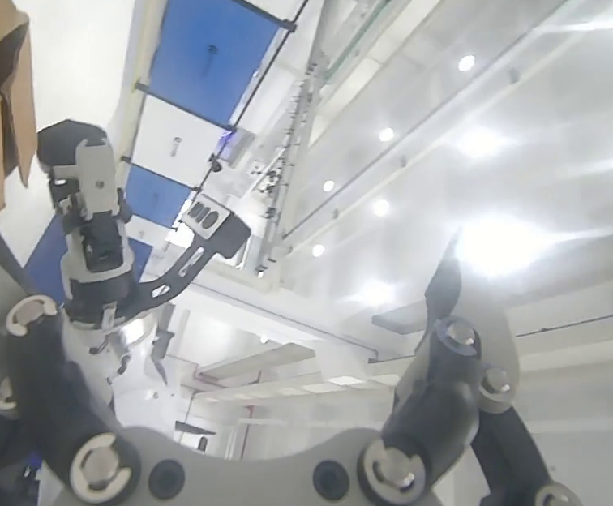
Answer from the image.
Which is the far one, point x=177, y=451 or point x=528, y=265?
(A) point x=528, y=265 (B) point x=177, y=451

A

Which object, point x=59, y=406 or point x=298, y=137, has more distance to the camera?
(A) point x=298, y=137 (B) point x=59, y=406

A

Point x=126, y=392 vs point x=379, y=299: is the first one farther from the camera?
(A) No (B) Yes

A

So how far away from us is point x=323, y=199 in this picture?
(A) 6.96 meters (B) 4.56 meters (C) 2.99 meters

A

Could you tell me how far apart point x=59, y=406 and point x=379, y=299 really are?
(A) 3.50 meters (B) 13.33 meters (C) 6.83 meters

C

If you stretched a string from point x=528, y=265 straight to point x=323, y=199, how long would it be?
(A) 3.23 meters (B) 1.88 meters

A

